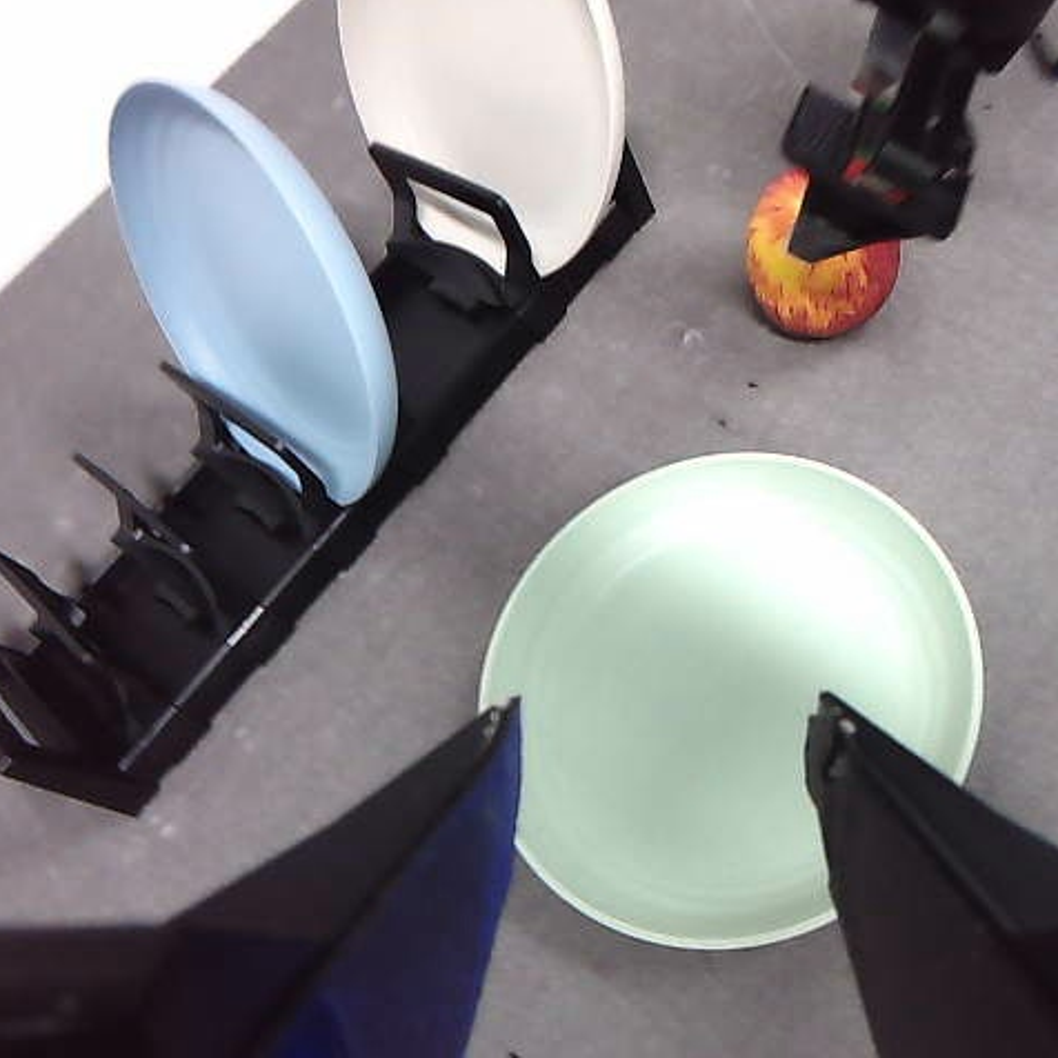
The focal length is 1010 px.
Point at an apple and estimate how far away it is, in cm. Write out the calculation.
Location: (812, 301)
Endpoints: (752, 220), (874, 313)
Size in the image = √((874 − 752)² + (313 − 220)²) = 153 px
Real size ≈ 7.0 cm
Distance = focal length × real size / size in the image = 1010 × 7.0 / 153 = 46.2 cm
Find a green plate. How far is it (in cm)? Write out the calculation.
Location: (674, 636)
Endpoints: (547, 883), (899, 507)
Size in the image = √((899 − 547)² + (883 − 507)²) = 515 px
Real size ≈ 19.9 cm
Distance = focal length × real size / size in the image = 1010 × 19.9 / 515 = 39.0 cm
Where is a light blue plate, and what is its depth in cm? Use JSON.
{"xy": [247, 267], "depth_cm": 48.3}
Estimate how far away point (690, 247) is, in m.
0.54
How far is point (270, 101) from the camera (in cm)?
71.0
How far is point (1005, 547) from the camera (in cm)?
41.1
